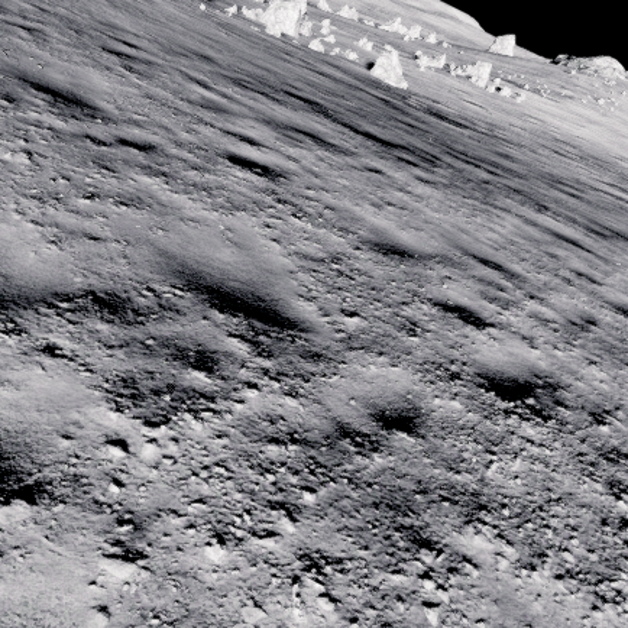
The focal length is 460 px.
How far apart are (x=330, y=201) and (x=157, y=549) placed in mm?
4756

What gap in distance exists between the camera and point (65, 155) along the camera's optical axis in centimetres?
432

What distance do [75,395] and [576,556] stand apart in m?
2.88

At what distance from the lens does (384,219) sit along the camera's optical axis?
6107 mm

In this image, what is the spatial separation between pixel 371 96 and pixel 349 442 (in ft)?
50.3

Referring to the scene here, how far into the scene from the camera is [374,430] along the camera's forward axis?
286cm

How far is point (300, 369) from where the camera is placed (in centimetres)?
308

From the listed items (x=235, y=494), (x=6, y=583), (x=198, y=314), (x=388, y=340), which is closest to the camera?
(x=6, y=583)

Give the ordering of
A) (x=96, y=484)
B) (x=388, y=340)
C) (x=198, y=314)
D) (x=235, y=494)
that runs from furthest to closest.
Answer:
(x=388, y=340) > (x=198, y=314) > (x=235, y=494) > (x=96, y=484)

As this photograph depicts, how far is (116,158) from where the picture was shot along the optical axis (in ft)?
15.3

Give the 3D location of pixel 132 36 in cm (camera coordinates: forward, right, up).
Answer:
(942, -365, 557)

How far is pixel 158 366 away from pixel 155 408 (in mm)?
313

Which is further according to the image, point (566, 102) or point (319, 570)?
point (566, 102)

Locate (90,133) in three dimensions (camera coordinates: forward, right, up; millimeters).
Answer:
(4919, -2346, 1892)

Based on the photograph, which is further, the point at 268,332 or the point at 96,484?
the point at 268,332

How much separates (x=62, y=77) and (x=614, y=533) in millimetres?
7460

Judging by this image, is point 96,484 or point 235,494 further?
point 235,494

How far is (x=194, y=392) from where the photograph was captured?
2595 mm

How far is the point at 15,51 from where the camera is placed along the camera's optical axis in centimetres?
617

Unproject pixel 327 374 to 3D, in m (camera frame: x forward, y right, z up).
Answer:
(3.14, 0.09, -0.41)

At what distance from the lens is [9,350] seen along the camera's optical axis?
2385 mm

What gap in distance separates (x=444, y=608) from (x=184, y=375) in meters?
1.77

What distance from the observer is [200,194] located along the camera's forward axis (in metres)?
4.69
